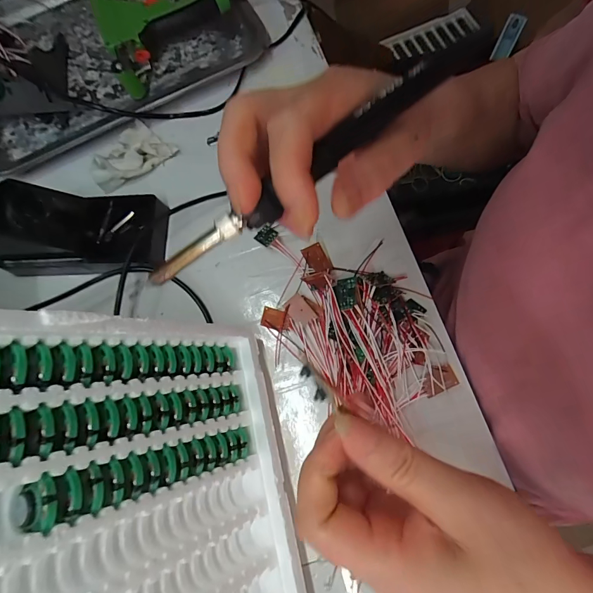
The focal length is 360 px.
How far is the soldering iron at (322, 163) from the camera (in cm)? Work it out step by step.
Edges: (161, 283), (483, 30)
Real size across the line of sight ≈ 19.0 cm
Size in pixels = √((483 − 161)² + (283 − 30)²) = 410 px
Depth = focal length × real size ÷ size in pixels = 360 × 19.0 ÷ 410 = 16.7 cm
